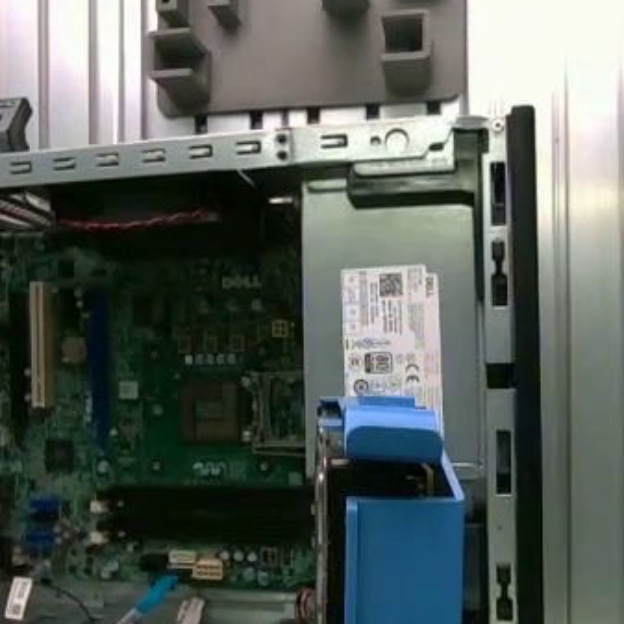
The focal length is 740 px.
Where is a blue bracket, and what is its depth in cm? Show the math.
Position in the image: (406, 543)
Edges: (347, 528), (463, 515)
Size in the image = sqrt((463 - 347)^2 + (528 - 515)^2) = 117 px
Actual size: about 2.0 cm
Distance = focal length * actual size / size in the image = 740 * 2.0 / 117 = 12.6 cm
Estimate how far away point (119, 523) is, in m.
0.489
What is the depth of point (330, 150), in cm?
31.1
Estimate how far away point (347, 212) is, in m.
0.324
